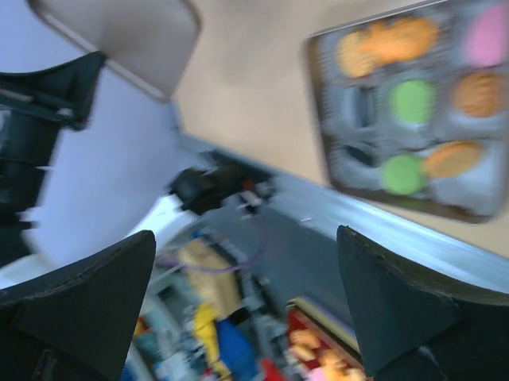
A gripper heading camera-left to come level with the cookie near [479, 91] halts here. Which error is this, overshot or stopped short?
overshot

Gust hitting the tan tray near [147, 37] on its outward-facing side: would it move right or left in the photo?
right

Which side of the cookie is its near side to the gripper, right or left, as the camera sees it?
left

